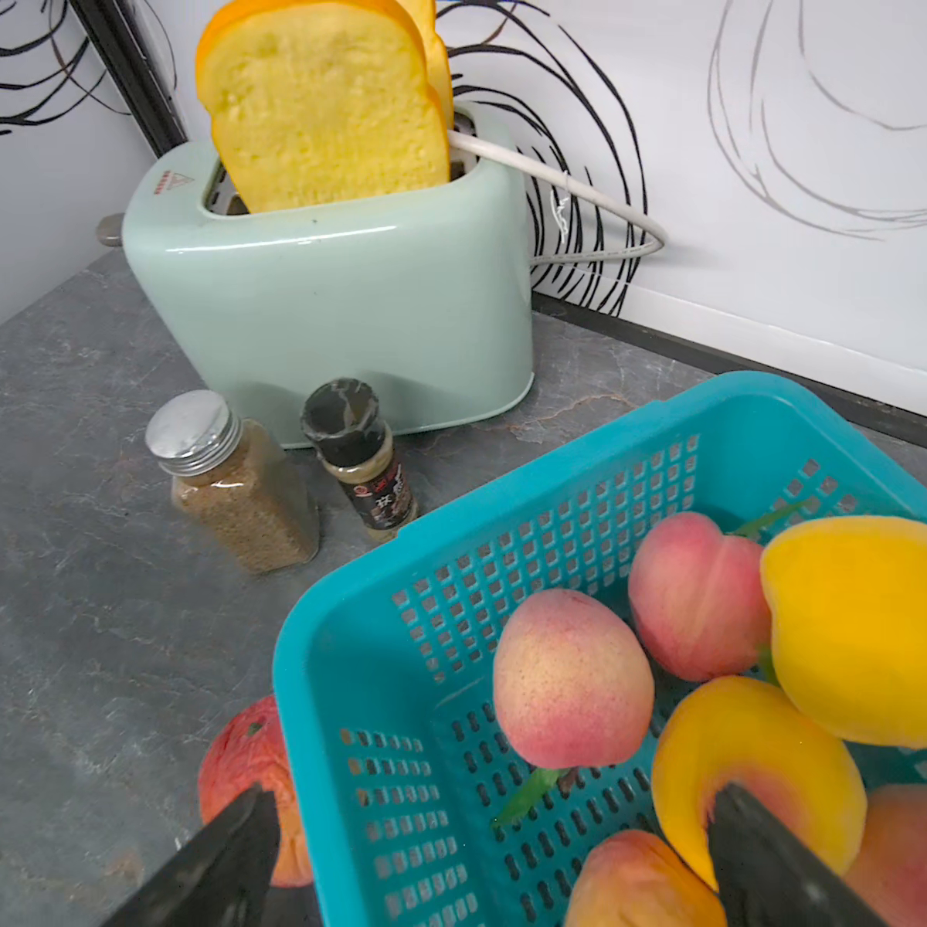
From the hand's current position, the yellow-orange peach at [887, 645] is to the right.
Projected onto the approach axis, the distance from the fingertips to the yellow-orange peach at [887, 645] comes to 2.4 inches.
Relative to the camera, the green leaf at [542, 780] sits at a depth of 8.9 inches.
With respect to the gripper tips, the lateral displacement of the green leaf at [542, 780] is 0.8 inches right.
